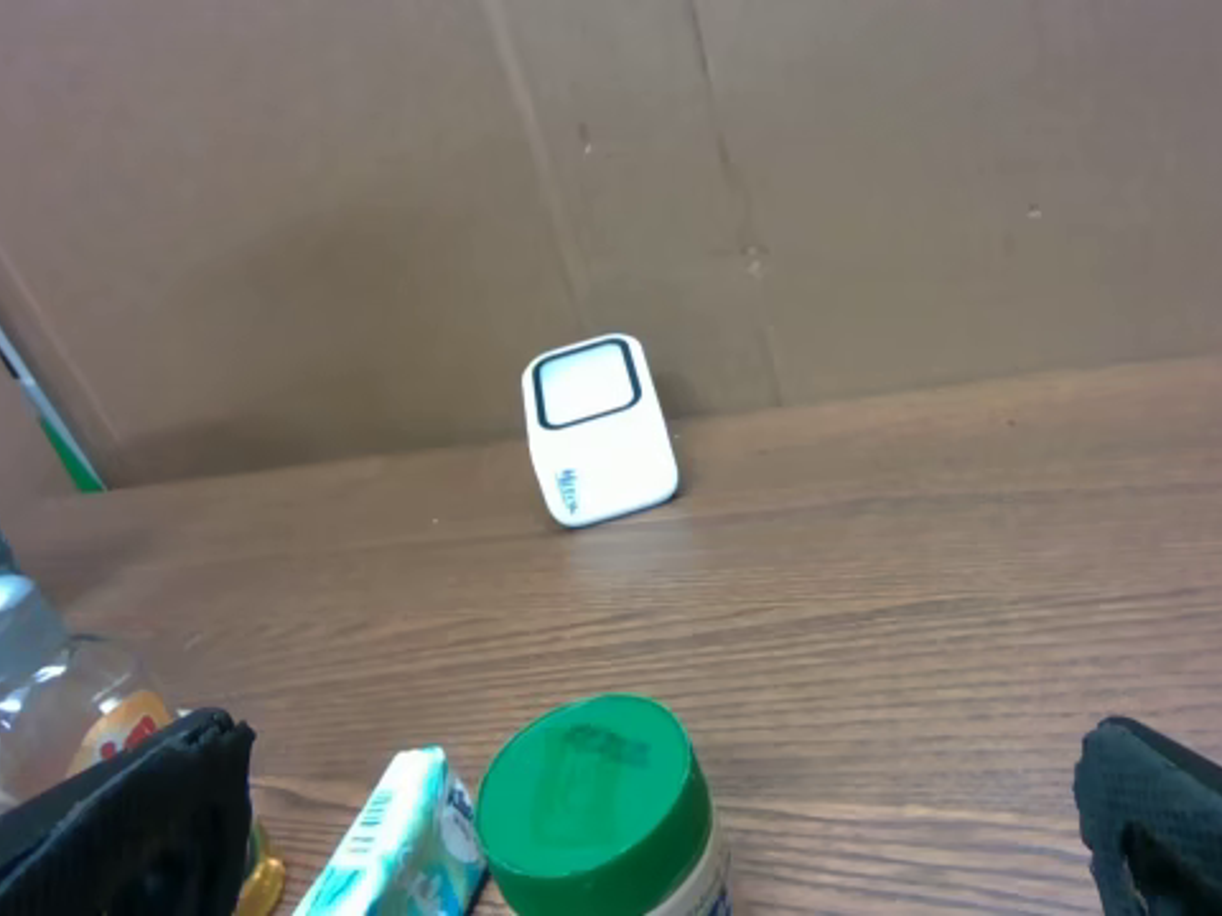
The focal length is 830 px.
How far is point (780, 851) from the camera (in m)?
0.295
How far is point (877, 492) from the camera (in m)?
0.503
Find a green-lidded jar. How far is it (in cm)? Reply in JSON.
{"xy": [599, 830], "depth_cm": 21.9}
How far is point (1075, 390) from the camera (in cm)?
55.4
